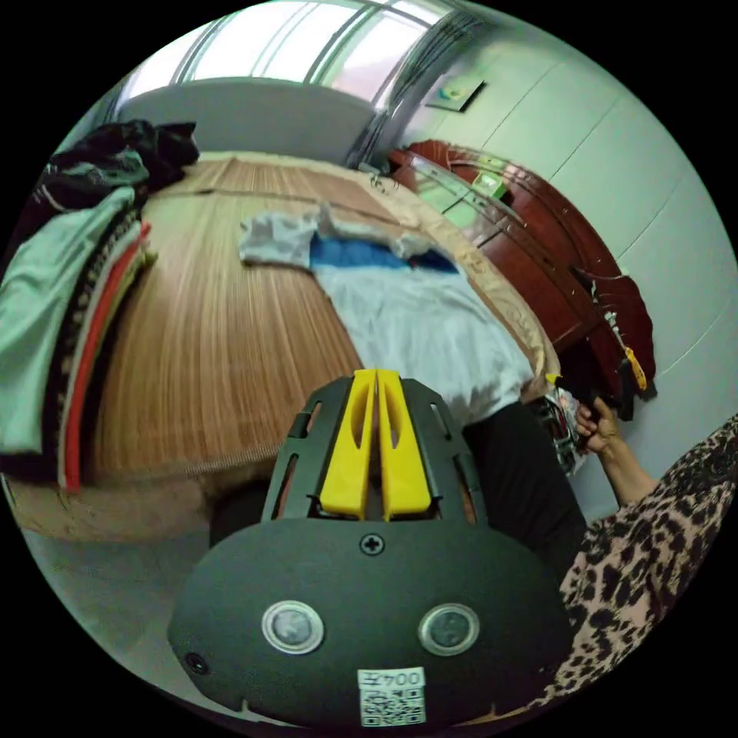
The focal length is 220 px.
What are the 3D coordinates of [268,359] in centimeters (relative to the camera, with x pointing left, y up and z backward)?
(21.4, 3.2, -40.7)

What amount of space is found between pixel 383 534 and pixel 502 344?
3.322ft

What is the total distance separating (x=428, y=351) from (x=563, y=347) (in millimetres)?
1219

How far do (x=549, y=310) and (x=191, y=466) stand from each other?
1854 millimetres

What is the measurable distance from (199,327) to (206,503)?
34.3 centimetres

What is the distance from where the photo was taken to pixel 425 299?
77.5cm

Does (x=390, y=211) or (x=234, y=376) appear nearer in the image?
(x=234, y=376)

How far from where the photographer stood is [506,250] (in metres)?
1.35

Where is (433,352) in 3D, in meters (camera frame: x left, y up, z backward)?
(-0.173, 0.067, -0.620)

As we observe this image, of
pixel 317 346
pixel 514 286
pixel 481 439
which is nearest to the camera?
pixel 317 346

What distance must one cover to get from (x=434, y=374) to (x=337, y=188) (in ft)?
5.31

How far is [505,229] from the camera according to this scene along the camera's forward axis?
1.34 metres

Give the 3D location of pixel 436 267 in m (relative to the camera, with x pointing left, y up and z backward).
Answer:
(-0.330, 0.574, -1.041)

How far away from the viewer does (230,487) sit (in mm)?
276

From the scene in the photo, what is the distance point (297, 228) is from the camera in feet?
2.09

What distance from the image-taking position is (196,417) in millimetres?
284

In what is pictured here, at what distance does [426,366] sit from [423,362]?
1.3 centimetres

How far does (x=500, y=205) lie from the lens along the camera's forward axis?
135.5cm

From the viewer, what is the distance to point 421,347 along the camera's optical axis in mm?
610

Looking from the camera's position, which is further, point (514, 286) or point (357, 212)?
point (514, 286)

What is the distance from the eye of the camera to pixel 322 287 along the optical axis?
1.918 feet

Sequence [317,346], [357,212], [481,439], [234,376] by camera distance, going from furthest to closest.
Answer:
[357,212]
[481,439]
[317,346]
[234,376]

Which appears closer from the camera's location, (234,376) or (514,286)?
(234,376)
